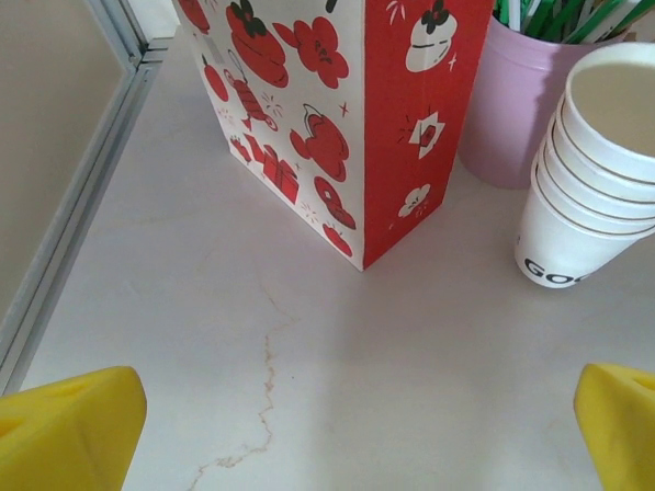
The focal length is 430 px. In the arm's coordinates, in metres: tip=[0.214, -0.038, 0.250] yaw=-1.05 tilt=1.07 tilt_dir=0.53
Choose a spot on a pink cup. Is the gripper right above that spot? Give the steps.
Pink cup: at (522, 69)
Going straight down, the gripper lands at: (367, 484)
Gap right in the picture ≈ 0.127 m
Gap up in the picture ≈ 0.260 m
Picture right, in the arm's axes = (cos(yaw), sin(yaw)) = (cos(-1.05), sin(-1.05)) = (0.498, -0.867)
Picture up, in the arm's axes = (-sin(yaw), cos(yaw)) = (0.867, 0.498)
Move = gap right · picture right + gap up · picture up = 0.127 · (0.498, -0.867) + 0.260 · (0.867, 0.498) = (0.289, 0.019) m
Goal = tip + move = (0.214, -0.038) + (0.289, 0.019) = (0.503, -0.019) m
Length of the move = √(0.289² + 0.019²) = 0.290 m
Lined up (within 0.02 m)? 0.290 ≥ 0.02, so no
